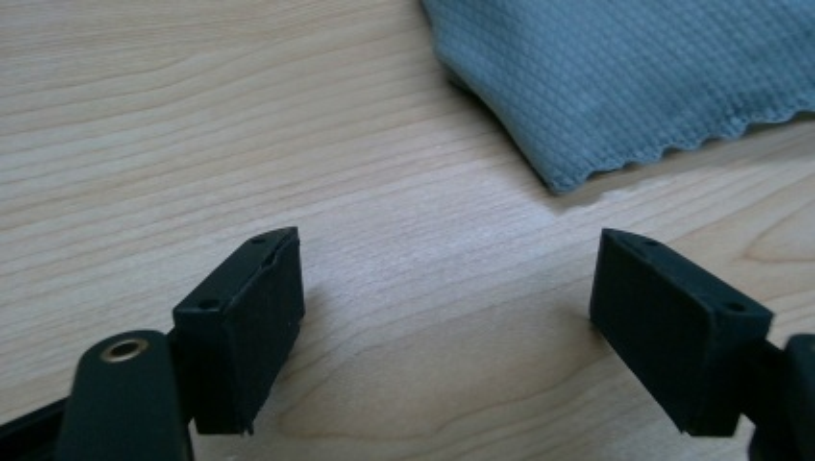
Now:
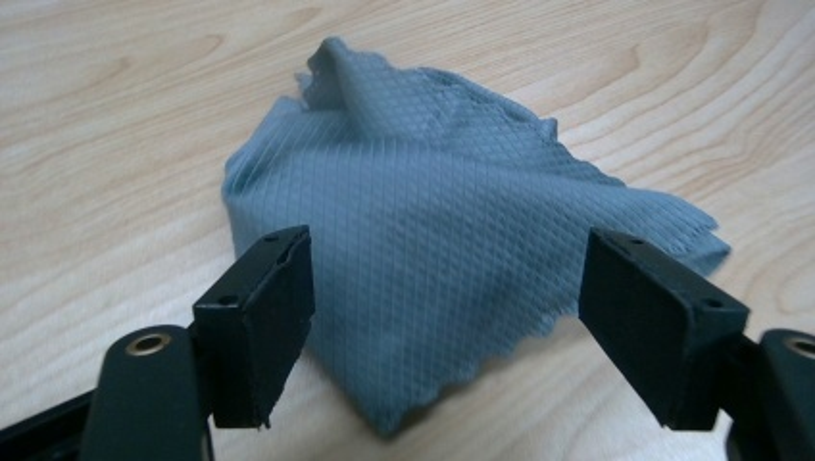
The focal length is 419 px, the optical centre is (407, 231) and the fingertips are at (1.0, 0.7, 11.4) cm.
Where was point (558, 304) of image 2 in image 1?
[750, 109]
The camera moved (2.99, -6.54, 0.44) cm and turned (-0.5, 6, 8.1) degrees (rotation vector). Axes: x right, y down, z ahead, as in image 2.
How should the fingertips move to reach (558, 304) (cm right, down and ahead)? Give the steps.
Same point in image 1: (750, 109)
Lens distortion: small
Corrected for the turn = (750, 109) rotated by (0.5, -6, -8.1) degrees = (664, 73)
Shift in y = 73 - 304 = -231 px
Pixels from centre = 73 - 231 = -158 px
Depth = (focal length * move down - pixels from centre * move ahead) / shift = (419 * (-6.54) - (-158) * 0.44) / (-231) = (-2740.26 - (-69.52)) / (-231) = -2670.74 / (-231) = 11.6 cm
Right of the camera = (x - centre x) * depth / focal length = (558 - 407) * 11.6 / 419 = 4.2 cm
Down from the camera = (y - centre y) * depth / focal length = (304 - 231) * 11.6 / 419 = 2.0 cm
From the fingertips = (right, down, depth) - fingertips = (4.2, 2.0, 11.6) - (1.0, 0.7, 11.4) = (3.2, 1.3, 0.2) cm
Between the fingers? maybe
